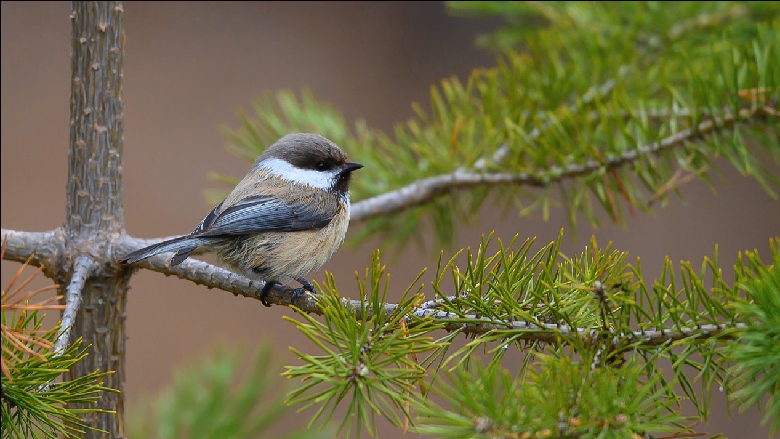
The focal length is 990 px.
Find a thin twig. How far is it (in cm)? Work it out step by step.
Location: (73, 299)
Edges: (58, 354), (86, 255)
Apparent size = √((86 − 58)² + (354 − 255)²) = 103 px
Actual size ≈ 4.6 cm
Depth = focal length × actual size / apparent size = 990 × 4.6 / 103 = 44.2 cm
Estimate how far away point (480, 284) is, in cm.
41.0
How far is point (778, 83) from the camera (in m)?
0.516
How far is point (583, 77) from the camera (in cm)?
58.6
